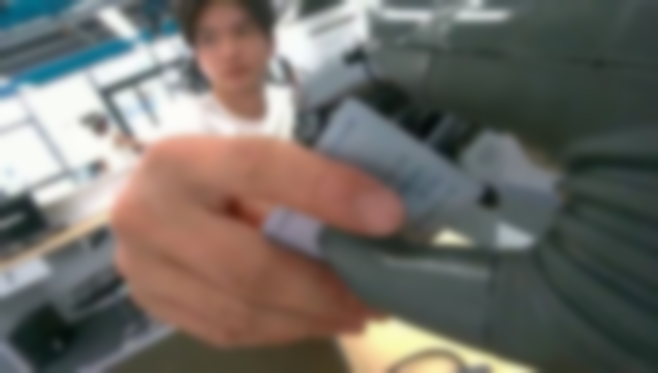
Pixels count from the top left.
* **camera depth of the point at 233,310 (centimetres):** 11.5
